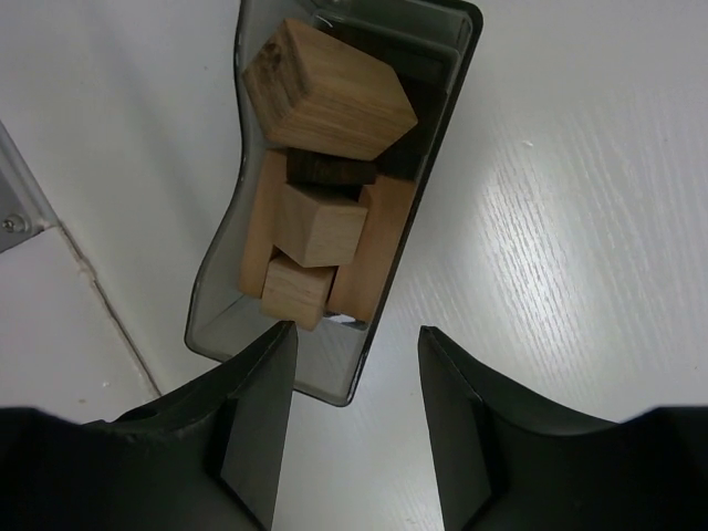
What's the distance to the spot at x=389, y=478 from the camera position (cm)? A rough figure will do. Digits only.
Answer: 28
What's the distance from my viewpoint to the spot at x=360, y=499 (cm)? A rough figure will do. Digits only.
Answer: 29
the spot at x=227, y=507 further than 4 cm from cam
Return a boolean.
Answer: True
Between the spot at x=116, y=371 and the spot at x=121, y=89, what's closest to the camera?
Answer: spot at x=121, y=89
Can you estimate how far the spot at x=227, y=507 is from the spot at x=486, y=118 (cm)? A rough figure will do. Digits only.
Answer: 19
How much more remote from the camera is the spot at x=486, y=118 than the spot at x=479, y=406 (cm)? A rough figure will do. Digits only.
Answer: 12
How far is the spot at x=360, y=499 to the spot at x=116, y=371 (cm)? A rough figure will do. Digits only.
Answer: 18
